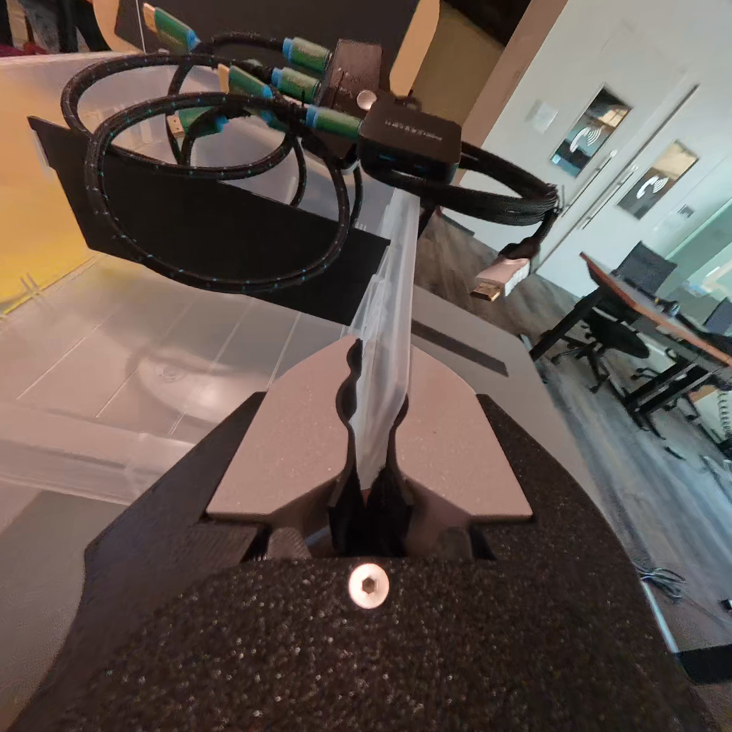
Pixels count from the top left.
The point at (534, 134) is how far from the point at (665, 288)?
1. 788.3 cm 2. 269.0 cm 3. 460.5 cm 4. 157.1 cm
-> 2
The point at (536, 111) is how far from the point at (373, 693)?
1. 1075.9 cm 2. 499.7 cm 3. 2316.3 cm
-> 2
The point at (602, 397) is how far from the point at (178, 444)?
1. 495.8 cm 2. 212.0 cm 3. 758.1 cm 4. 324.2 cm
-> 4
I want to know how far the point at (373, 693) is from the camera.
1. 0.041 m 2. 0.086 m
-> 1
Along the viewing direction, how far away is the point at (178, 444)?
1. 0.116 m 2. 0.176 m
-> 1
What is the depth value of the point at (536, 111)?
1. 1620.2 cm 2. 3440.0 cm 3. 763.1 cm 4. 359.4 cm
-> 4
